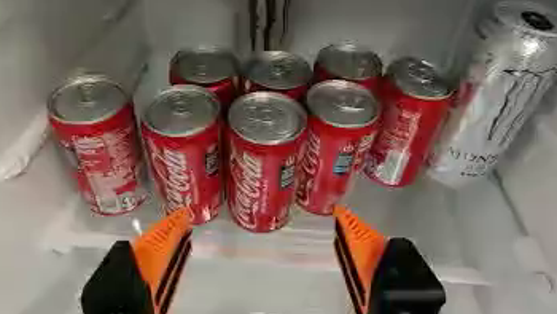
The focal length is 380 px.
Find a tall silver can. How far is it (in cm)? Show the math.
Pixel: (503, 94)
Endpoints: (472, 180), (539, 3)
Size in pixels = √((539 - 472)² + (180 - 3)²) = 189 px
Real size ≈ 14.8 cm
Depth = focal length · real size / size in pixels = 380 · 14.8 / 189 = 29.8 cm
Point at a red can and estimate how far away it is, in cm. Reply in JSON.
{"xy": [99, 149], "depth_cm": 26.3}
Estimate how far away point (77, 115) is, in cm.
25.1
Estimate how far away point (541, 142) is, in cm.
30.7
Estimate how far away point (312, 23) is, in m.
0.439
